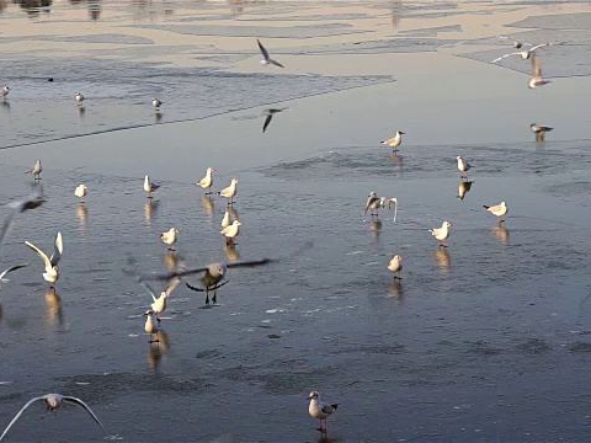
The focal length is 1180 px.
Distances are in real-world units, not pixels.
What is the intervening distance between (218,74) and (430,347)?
58.6 feet

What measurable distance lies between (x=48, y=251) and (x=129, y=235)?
1061mm

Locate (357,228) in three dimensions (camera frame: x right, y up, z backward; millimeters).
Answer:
(730, -80, -13910)

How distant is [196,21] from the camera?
137 ft

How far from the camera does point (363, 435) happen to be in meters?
8.40

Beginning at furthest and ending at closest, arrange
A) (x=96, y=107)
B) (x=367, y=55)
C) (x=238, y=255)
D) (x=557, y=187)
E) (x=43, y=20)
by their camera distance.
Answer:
(x=43, y=20) → (x=367, y=55) → (x=96, y=107) → (x=557, y=187) → (x=238, y=255)

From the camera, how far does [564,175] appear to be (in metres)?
16.2

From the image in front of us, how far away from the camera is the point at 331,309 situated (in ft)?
36.2

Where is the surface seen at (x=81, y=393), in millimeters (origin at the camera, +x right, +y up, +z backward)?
(-1671, -1344, -9236)

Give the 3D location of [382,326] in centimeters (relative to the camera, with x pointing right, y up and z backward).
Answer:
(77, -94, -1053)

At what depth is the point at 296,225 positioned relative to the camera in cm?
1395

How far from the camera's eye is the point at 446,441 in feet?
26.9

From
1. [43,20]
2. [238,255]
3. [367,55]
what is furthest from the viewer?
[43,20]

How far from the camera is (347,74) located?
26.9 m

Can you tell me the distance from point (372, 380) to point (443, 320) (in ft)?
4.98

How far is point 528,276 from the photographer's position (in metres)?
11.8

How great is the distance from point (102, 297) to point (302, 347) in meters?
2.46

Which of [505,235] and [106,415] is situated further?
[505,235]

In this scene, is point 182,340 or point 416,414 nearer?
point 416,414

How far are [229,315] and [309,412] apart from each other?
254 cm

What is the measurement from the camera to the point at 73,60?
1214 inches

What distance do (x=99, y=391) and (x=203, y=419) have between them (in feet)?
3.39

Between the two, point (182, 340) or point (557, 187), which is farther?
point (557, 187)
